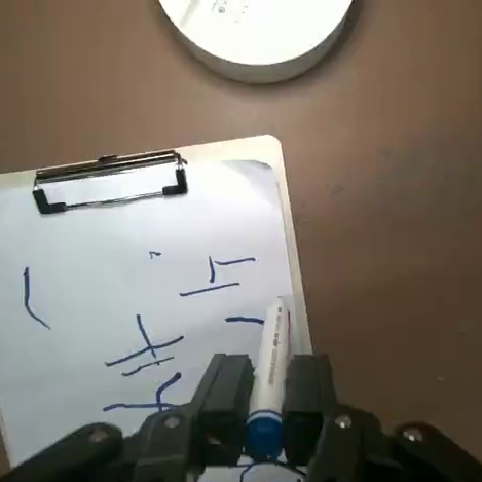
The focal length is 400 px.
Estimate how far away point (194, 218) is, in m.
0.26
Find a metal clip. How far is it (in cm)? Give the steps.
Position in the image: (109, 180)
Endpoints: (33, 191), (185, 169)
Apparent span = sqrt((185 - 33)^2 + (191 - 169)^2) = 154 px
Real span ≈ 9.6 cm
Distance from the camera = focal length * real span / apparent span = 400 * 9.6 / 154 = 24.9 cm
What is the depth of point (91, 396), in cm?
27.4
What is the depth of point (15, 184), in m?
0.25
